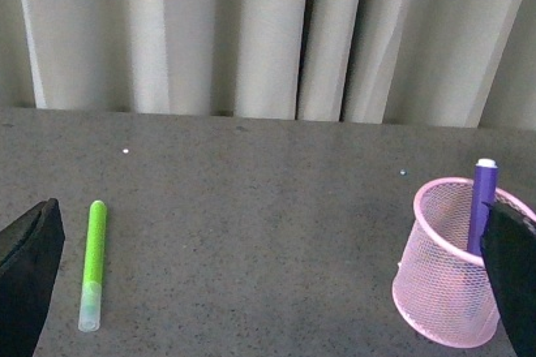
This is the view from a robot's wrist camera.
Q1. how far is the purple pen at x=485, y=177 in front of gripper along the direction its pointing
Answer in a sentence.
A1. The remaining forward travel before the fingers are even with the purple pen at x=485, y=177 is 23.6 centimetres.

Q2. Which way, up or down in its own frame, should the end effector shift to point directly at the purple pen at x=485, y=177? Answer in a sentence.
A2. For pointing at the purple pen at x=485, y=177, the required vertical shift in the gripper's own frame is down.

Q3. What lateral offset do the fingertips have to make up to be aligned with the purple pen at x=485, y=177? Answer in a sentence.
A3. The TCP must translate sideways to align with the purple pen at x=485, y=177, by 19.2 centimetres right.

